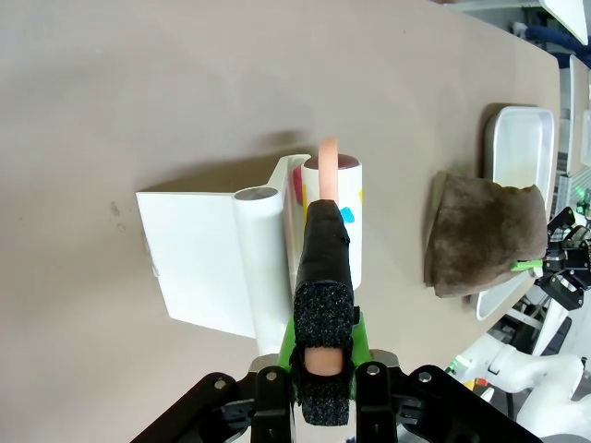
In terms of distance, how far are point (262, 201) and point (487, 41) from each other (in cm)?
43.3

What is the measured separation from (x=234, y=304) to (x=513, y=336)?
2.516 m

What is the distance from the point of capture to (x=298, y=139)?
0.857 feet

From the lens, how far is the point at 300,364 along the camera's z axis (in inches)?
4.48

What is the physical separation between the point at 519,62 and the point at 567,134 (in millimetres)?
1268

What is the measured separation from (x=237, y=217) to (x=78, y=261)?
0.430 ft

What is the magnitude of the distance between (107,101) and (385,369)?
8.44 inches

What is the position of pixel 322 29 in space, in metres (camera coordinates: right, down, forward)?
(0.017, -0.174, 0.238)

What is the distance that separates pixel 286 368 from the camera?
0.343ft

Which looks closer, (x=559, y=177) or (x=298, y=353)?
(x=298, y=353)

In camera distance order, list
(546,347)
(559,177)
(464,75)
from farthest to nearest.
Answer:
1. (546,347)
2. (559,177)
3. (464,75)

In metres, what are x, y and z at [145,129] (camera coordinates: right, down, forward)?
(-0.104, -0.073, 0.197)

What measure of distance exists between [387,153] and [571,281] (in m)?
0.265

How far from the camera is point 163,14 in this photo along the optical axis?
0.174 meters

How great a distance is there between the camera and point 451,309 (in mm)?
507

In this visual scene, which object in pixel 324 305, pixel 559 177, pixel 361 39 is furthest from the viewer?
pixel 559 177

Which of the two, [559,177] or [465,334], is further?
[559,177]

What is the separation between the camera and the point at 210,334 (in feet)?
0.900

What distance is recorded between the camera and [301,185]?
0.221 m

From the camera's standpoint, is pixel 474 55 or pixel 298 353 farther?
pixel 474 55

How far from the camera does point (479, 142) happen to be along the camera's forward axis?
1.341 ft

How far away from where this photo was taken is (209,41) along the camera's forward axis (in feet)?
0.648

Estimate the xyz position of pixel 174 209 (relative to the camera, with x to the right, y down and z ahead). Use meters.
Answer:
(-0.079, -0.019, 0.197)
